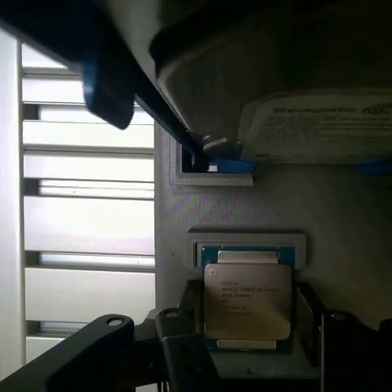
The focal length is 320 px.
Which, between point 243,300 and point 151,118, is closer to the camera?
point 243,300

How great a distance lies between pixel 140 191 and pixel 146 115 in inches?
1.57

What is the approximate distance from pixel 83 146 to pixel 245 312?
11.9 centimetres

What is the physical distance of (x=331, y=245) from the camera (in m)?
0.158

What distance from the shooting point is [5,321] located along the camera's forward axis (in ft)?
0.611

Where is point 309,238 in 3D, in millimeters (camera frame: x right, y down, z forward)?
(58, 22, 159)

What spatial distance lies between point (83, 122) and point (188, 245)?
86 mm

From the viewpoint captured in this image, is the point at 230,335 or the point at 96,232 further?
the point at 96,232

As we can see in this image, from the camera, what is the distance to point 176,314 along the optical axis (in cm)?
10.8

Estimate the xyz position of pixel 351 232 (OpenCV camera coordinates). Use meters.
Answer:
(0.079, 0.018, 0.157)

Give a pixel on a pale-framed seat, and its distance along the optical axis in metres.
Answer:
[247, 242], 0.154 metres

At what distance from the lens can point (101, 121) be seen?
0.569 feet

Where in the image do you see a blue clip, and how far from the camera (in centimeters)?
[233,166], 15.0 centimeters

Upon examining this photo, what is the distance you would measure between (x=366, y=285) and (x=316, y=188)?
0.056 meters

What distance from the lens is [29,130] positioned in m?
0.178

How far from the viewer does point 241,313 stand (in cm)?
14.3

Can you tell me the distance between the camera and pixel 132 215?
175 millimetres

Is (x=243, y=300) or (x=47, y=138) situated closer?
(x=243, y=300)

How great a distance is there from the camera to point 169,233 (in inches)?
6.55
